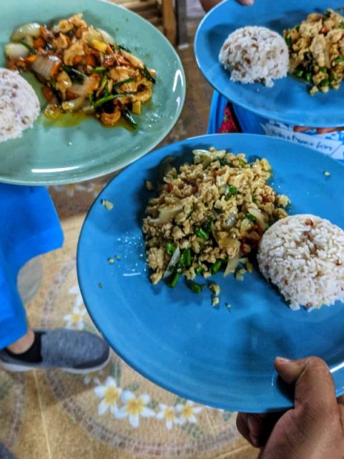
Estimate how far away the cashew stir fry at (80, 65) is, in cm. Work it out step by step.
Endpoints: (13, 31), (138, 115)
Real size ≈ 16.5 cm
Size in the image = sqrt((138 - 13)^2 + (115 - 31)^2) = 151 px
Focal length ≈ 500 px
Depth = focal length * real size / size in the image = 500 * 16.5 / 151 = 54.6 cm
